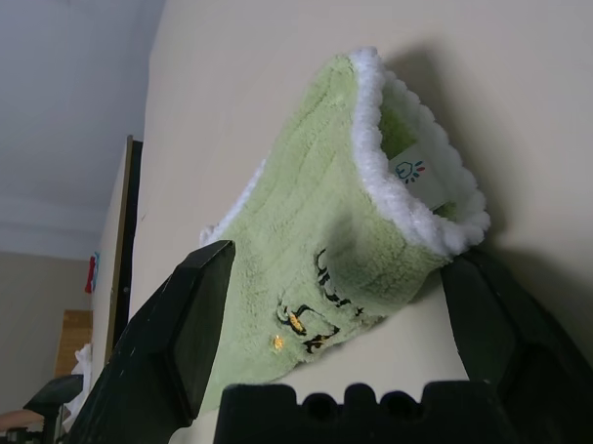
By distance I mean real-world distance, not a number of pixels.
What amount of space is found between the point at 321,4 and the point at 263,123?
0.095 meters

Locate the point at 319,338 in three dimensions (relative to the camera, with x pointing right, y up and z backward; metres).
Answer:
(0.009, -0.047, -0.154)

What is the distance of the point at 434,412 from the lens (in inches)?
2.39

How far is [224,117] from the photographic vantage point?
0.404 metres

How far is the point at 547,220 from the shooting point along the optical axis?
0.105 metres

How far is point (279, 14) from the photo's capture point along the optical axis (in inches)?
12.13

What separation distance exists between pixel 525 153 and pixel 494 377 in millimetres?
66

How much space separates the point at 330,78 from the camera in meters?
0.144

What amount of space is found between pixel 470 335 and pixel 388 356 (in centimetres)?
5.6

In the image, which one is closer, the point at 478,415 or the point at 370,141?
the point at 478,415

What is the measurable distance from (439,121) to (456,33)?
0.034m

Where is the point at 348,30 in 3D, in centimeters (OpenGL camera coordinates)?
(2.9, 10.6, -21.2)

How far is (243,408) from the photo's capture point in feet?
0.214

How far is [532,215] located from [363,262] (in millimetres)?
50

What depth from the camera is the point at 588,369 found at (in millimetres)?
71

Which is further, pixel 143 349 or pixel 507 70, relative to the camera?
pixel 507 70

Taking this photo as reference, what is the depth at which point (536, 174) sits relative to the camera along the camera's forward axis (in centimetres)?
10.9

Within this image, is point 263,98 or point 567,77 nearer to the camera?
point 567,77

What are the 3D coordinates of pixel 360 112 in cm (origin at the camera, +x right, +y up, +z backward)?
(2.0, 3.5, -12.2)

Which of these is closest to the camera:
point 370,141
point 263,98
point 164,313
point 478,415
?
point 478,415

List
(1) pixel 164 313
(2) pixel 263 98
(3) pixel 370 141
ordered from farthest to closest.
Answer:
1. (2) pixel 263 98
2. (3) pixel 370 141
3. (1) pixel 164 313

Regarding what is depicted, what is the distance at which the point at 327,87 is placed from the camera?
0.146 m

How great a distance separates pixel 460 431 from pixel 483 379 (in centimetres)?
3.6
